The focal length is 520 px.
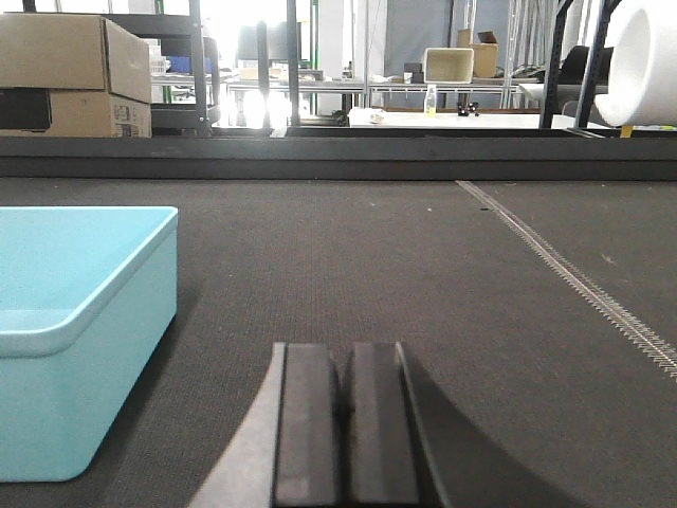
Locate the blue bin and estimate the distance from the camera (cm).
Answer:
(74,329), 27.7 cm

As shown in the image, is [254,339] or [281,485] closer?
[281,485]

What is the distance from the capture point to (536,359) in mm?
425

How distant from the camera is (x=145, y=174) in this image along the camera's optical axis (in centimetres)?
97.3

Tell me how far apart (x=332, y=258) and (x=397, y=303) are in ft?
0.438

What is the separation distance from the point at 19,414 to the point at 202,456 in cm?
10.2

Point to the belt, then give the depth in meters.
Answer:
[423,255], 0.639 meters

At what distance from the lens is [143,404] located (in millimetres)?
362

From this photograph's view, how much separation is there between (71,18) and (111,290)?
772 mm

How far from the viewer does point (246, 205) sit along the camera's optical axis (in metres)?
0.833

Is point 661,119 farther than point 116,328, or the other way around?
point 661,119

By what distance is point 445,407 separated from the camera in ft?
0.302

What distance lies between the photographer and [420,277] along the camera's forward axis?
22.69 inches

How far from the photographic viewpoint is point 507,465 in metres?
0.076

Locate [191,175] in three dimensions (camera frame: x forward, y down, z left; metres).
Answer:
(0.979, -0.115, 0.270)

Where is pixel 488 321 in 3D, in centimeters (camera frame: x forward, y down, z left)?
(48.4, 7.7, -13.8)

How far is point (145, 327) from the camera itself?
0.396 m

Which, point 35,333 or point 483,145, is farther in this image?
point 483,145

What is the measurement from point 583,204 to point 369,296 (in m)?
0.508
